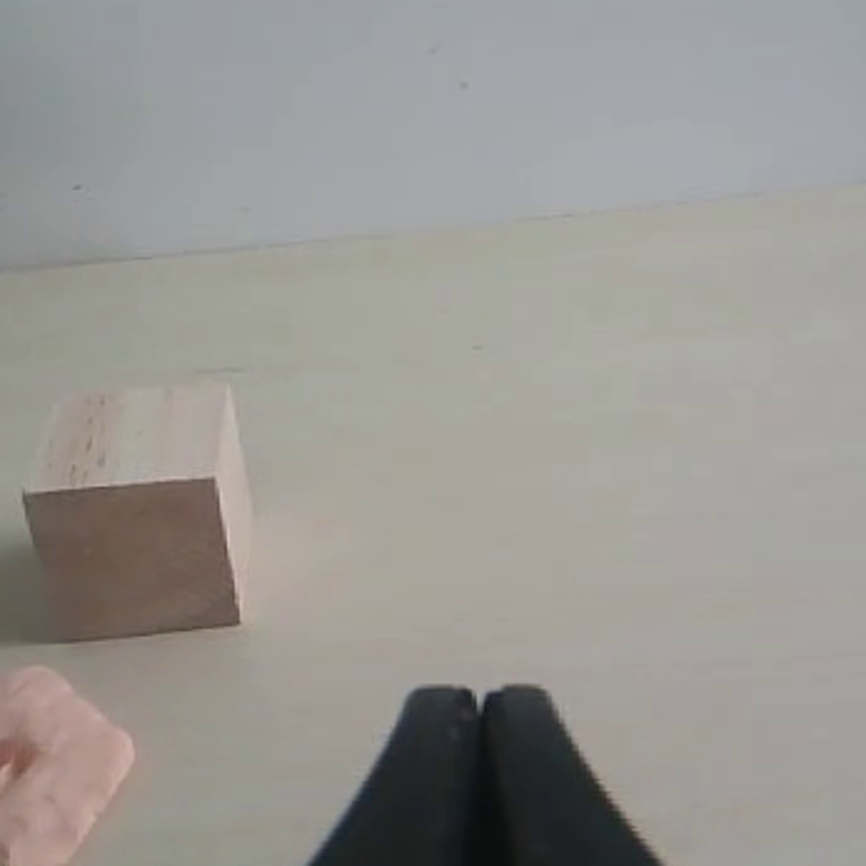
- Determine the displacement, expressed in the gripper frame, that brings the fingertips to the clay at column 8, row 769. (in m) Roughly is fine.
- left by 0.13 metres, down by 0.14 metres, forward by 0.20 metres
